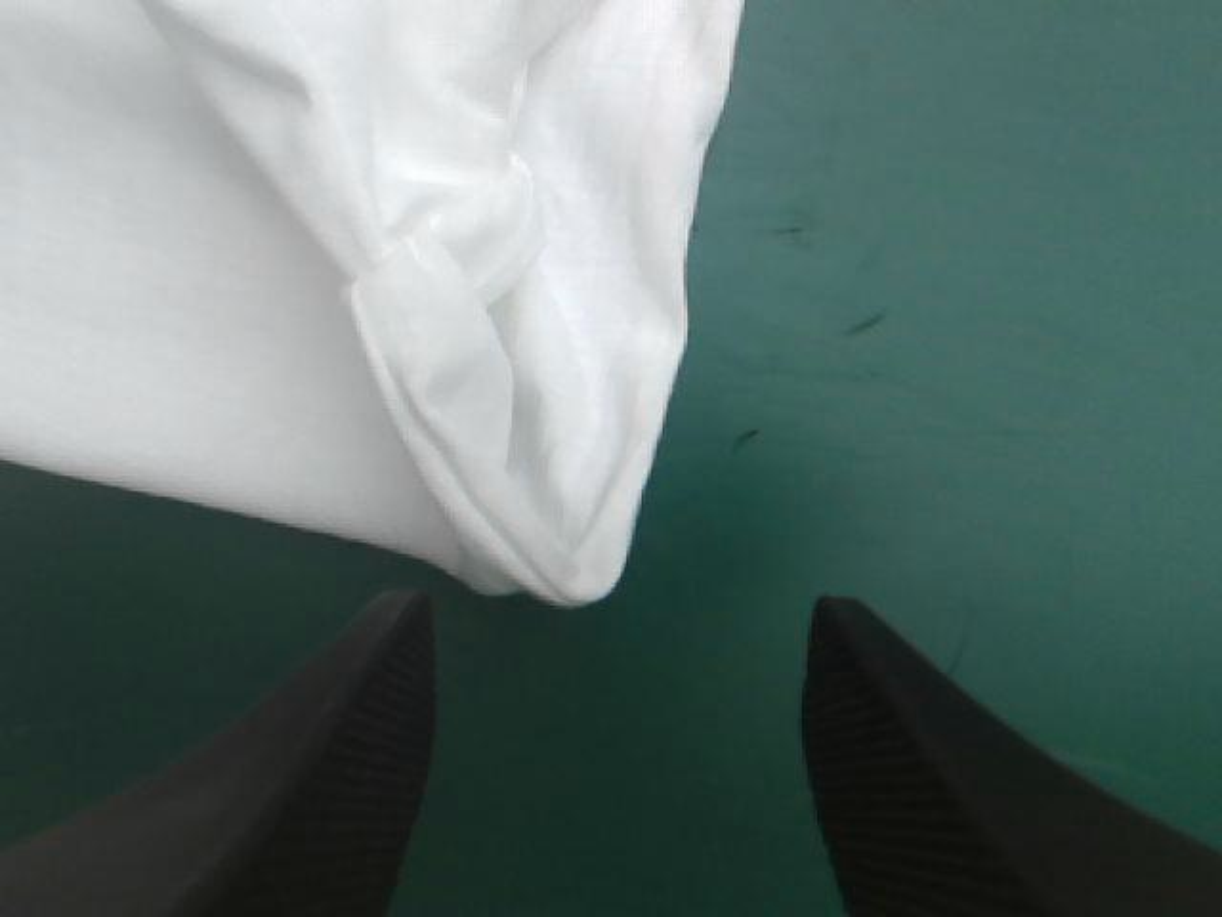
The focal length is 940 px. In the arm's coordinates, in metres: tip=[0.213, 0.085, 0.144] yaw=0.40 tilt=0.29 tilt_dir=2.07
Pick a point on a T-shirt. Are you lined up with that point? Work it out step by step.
T-shirt: pixel (564, 562)
Where the gripper would land: (625, 570)
Offset right in the picture: about -0.011 m
Offset up in the picture: about 0.003 m
Picture right, in the arm's axes = (cos(yaw), sin(yaw)) = (cos(0.40), sin(0.40)) = (0.921, 0.389)
Picture up, in the arm's axes = (-sin(yaw), cos(yaw)) = (-0.389, 0.921)
Move = offset right * picture right + offset up * picture up = -0.011 * (0.921, 0.389) + 0.003 * (-0.389, 0.921) = (-0.011, -0.002) m
Target = tip + move = (0.213, 0.085) + (-0.011, -0.002) = (0.202, 0.083) m
Length of the move = sqrt((-0.011)^2 + (-0.002)^2) = 0.011 m
Lined up (within 0.02 m)? 0.011 < 0.02, so yes
